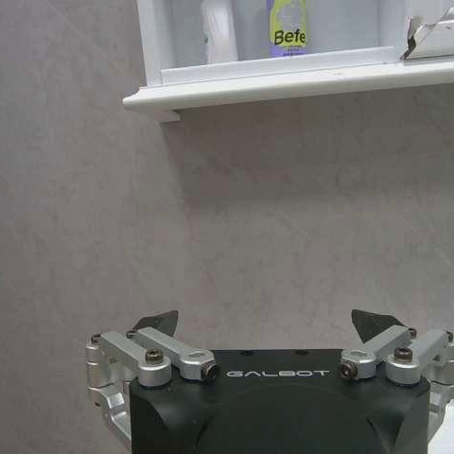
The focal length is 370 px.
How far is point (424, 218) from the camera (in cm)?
51.7
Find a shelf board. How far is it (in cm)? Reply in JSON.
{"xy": [155, 101], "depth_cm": 39.5}
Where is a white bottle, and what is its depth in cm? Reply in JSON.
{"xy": [218, 19], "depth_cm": 43.1}
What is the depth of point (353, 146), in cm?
50.7
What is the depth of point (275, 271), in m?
0.546
